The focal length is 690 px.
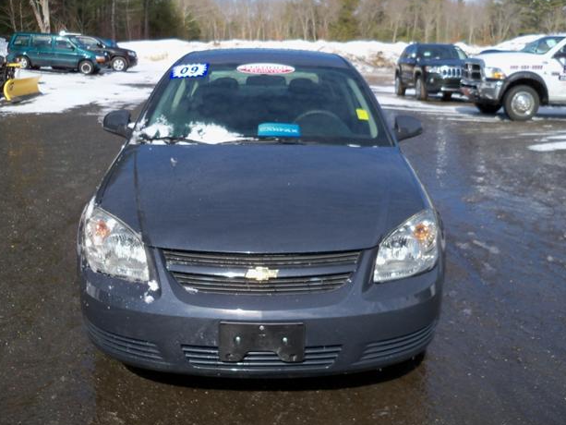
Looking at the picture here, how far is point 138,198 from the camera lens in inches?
129

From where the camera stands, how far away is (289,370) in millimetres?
2856

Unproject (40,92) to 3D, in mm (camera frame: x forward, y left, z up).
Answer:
(20213, 7058, 3475)

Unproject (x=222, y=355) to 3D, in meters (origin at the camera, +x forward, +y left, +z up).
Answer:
(2.83, 0.25, -0.58)

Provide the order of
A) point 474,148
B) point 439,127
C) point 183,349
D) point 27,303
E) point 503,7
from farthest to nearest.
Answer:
point 503,7, point 439,127, point 474,148, point 27,303, point 183,349

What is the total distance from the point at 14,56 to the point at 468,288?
2992 centimetres

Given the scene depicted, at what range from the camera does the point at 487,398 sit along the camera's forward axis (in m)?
3.24

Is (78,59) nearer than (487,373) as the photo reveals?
No

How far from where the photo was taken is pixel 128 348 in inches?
117

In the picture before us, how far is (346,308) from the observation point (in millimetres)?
2832

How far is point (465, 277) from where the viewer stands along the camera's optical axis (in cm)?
488

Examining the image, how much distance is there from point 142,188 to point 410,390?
1618 mm

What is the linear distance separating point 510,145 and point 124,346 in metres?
9.47

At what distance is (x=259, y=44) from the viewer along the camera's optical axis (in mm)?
58566

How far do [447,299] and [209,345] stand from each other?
6.99ft

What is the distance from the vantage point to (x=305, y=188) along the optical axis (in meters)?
3.37

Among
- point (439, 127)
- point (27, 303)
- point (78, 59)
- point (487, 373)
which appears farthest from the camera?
point (78, 59)

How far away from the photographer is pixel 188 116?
14.1 feet

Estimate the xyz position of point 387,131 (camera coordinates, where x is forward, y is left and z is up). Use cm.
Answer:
(427, -64, 50)

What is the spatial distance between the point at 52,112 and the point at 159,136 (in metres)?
12.4

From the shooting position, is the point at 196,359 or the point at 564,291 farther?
the point at 564,291

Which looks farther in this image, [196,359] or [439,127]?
[439,127]

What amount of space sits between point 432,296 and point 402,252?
0.24m
